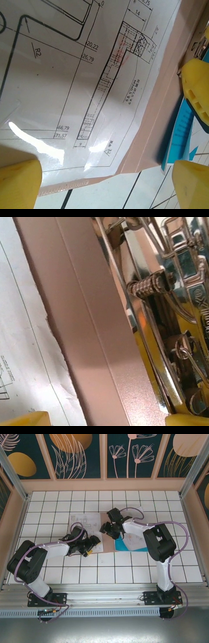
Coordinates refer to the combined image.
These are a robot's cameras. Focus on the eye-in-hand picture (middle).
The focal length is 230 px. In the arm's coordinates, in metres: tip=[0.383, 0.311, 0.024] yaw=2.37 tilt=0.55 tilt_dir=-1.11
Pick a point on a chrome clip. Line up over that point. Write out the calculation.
Chrome clip: pixel (181, 313)
Going straight down, the gripper lands at: (126, 405)
Gap right in the picture ≈ 0.023 m
Gap up in the picture ≈ 0.044 m
Picture right, in the arm's axes = (cos(yaw), sin(yaw)) = (cos(2.37), sin(2.37)) = (-0.717, 0.697)
Picture up, in the arm's axes = (-sin(yaw), cos(yaw)) = (-0.697, -0.717)
Move = gap right · picture right + gap up · picture up = 0.023 · (-0.717, 0.697) + 0.044 · (-0.697, -0.717) = (-0.047, -0.016) m
Goal = tip + move = (0.383, 0.311) + (-0.047, -0.016) = (0.336, 0.295) m
Distance to move = √((-0.047)² + (-0.016)²) = 0.050 m
Lined up before the move (within 0.02 m)? 0.050 ≥ 0.02, so no
